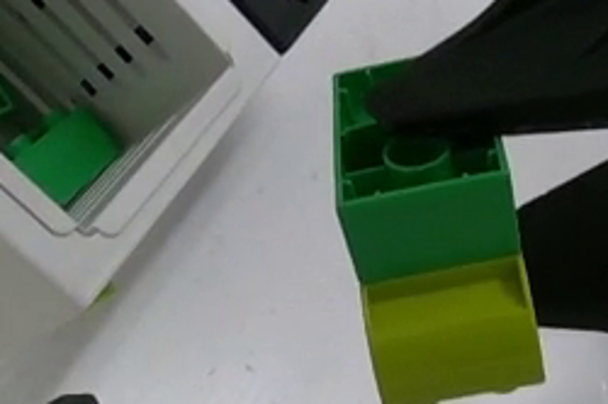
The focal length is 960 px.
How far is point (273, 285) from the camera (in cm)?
42.5
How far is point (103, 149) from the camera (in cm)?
30.5
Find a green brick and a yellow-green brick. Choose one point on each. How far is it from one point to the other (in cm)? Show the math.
Green brick: at (424, 205), depth ≈ 17.0 cm
Yellow-green brick: at (451, 332), depth ≈ 17.5 cm
Offset in the image plane ≈ 2.3 cm
Depth offset = 17.5 - 17.0 = 0.5 cm
Straight-line distance = sqrt(offset in the image plane^2 + depth offset^2) = sqrt(2.3^2 + 0.5^2) = 2.4 cm
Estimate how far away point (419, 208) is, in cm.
17.0
